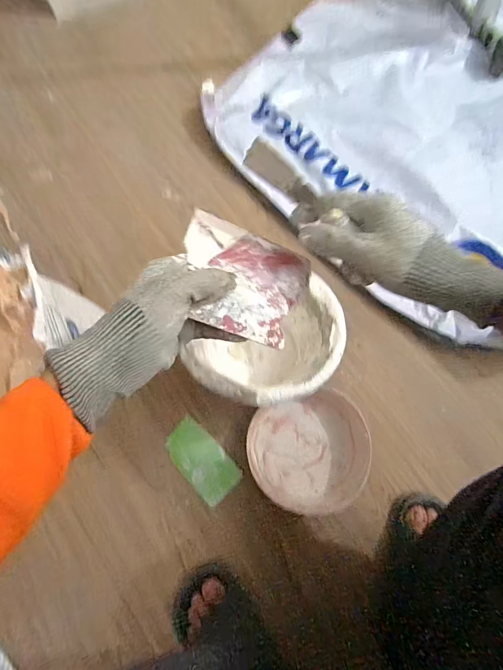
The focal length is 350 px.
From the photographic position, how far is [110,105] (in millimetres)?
940

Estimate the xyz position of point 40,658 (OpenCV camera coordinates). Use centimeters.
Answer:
(-34.1, 52.6, 58.4)

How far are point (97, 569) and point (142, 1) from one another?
1.467 metres

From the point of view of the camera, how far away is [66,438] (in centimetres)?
24.0

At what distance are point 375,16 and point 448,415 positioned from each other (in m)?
1.130

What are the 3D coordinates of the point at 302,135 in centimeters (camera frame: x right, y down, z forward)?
(13.3, -51.3, 89.5)

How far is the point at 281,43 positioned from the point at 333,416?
3.309ft

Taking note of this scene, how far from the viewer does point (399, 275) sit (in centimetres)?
28.1

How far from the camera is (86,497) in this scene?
66.0 cm

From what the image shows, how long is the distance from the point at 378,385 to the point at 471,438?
7.97 inches

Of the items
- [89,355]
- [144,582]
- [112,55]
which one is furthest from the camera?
[112,55]

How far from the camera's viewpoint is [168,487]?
2.136 ft

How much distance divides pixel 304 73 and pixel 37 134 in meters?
0.724

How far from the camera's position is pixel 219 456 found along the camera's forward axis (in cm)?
65.6

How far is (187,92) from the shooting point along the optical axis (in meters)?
0.945

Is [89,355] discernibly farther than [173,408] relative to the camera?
No

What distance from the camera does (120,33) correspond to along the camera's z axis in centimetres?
101.3

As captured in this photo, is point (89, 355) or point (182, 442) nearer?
point (89, 355)

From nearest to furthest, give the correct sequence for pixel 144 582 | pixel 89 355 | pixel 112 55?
pixel 89 355 < pixel 144 582 < pixel 112 55

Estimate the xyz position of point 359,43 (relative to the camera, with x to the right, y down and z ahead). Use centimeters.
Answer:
(30.2, -81.4, 96.3)

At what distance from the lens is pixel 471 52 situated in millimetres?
934

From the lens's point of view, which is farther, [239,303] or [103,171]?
[103,171]

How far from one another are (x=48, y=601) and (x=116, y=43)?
1.343 meters
